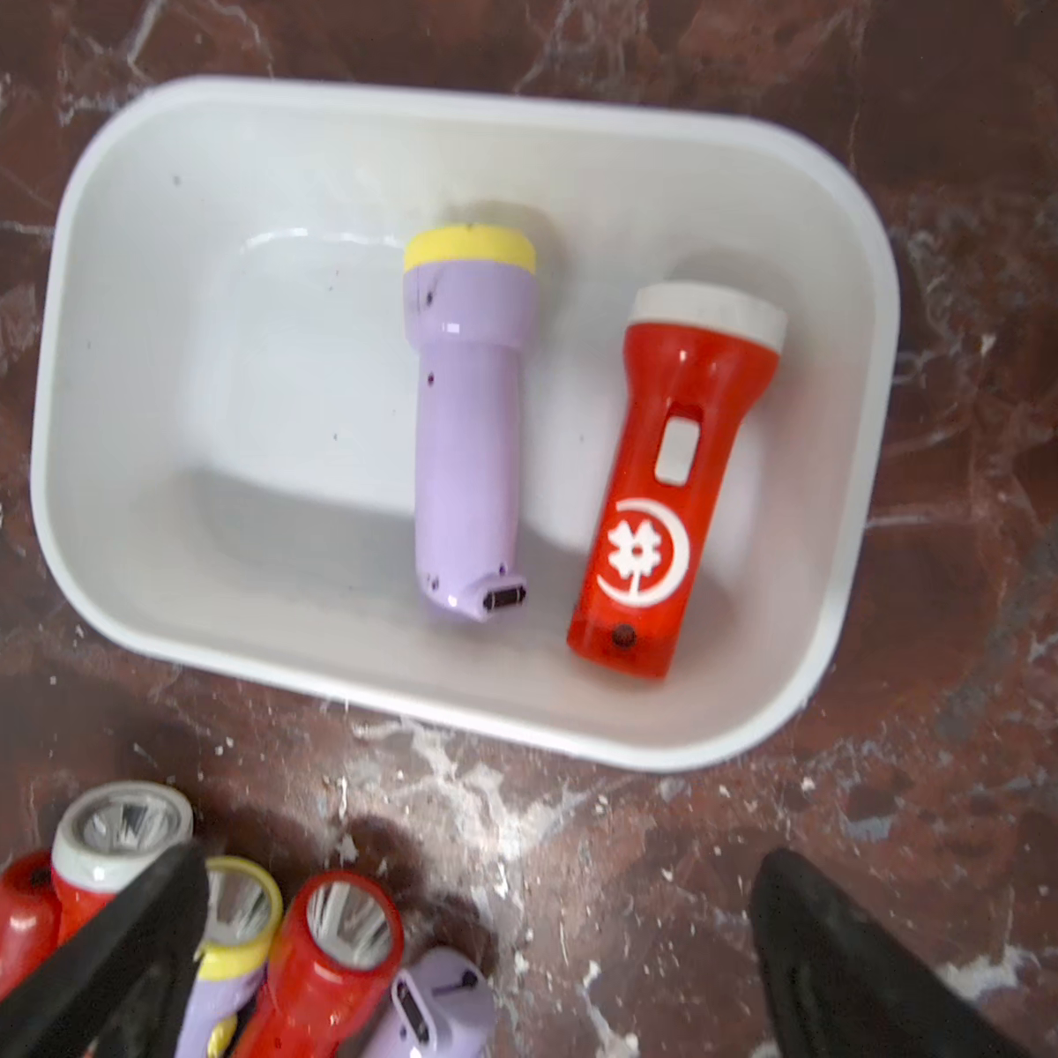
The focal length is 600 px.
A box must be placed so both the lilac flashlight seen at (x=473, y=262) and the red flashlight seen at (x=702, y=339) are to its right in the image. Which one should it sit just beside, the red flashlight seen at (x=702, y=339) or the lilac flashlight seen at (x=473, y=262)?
the lilac flashlight
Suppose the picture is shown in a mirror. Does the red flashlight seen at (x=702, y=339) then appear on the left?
yes
